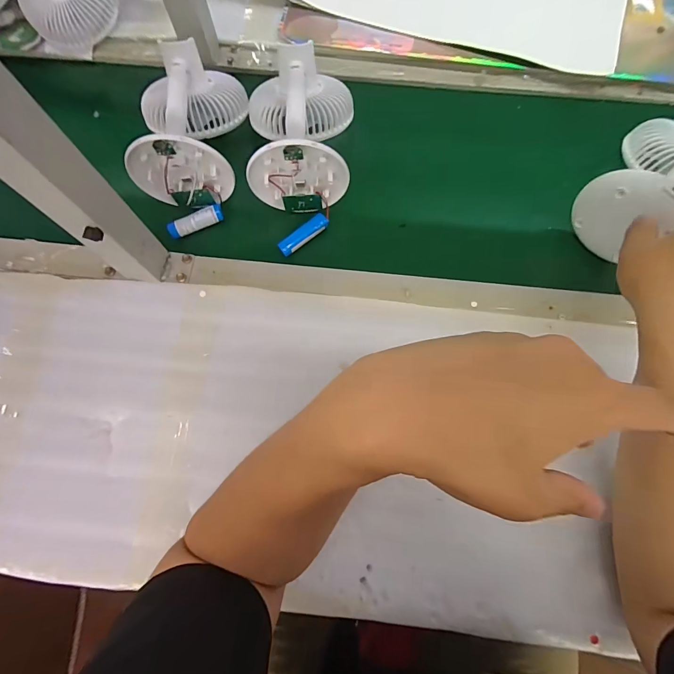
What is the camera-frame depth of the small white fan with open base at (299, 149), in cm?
41.1
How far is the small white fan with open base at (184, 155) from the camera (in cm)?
41.5
